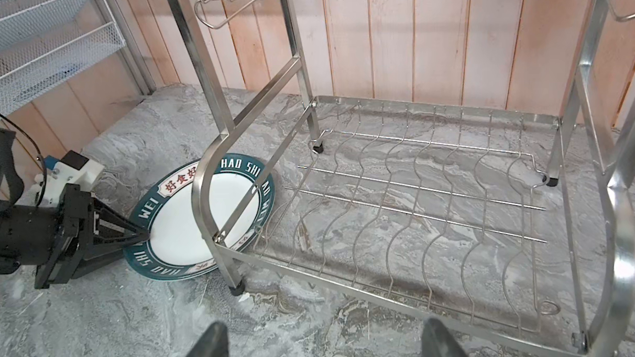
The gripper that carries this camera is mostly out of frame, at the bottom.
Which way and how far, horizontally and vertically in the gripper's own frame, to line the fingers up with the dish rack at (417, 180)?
4.7 inches right, 6.7 inches down
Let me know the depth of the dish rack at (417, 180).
about 18.8 inches
